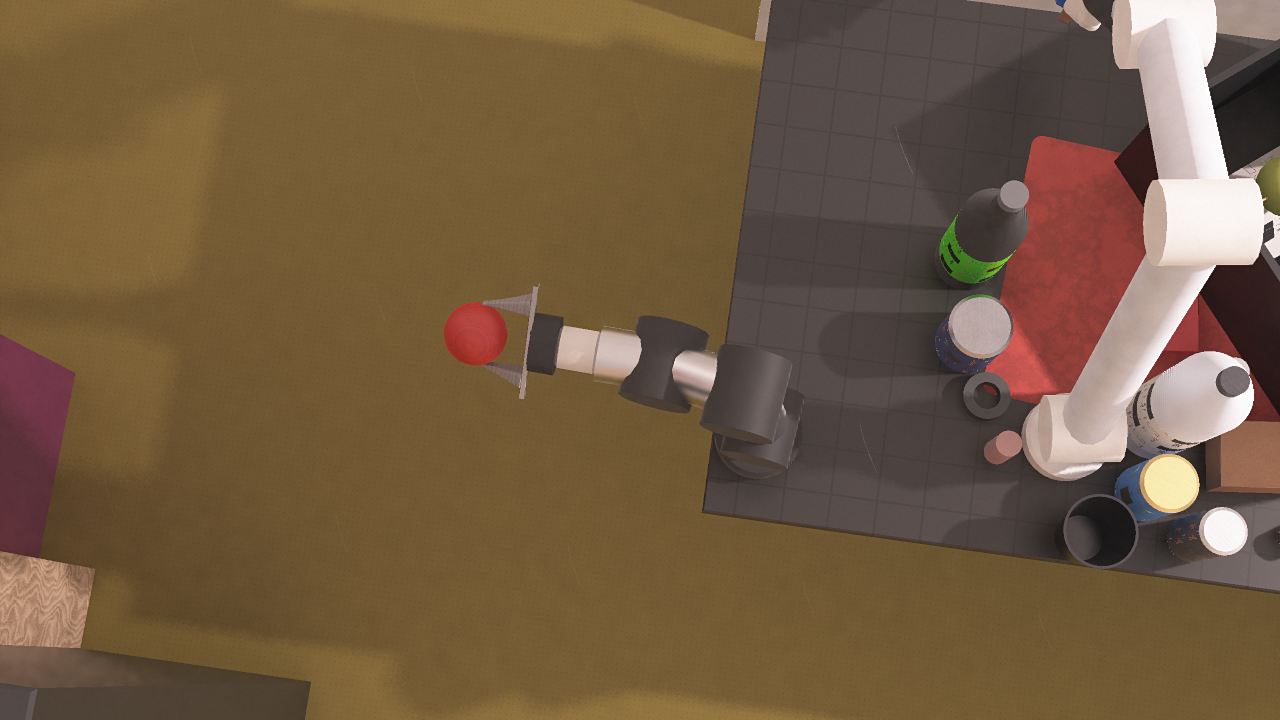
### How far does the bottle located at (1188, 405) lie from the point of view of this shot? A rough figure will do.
1.9 m

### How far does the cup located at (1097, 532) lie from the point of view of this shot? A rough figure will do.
2.1 m

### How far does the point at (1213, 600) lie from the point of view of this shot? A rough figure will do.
2.7 m

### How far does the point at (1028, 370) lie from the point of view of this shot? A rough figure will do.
2.2 m

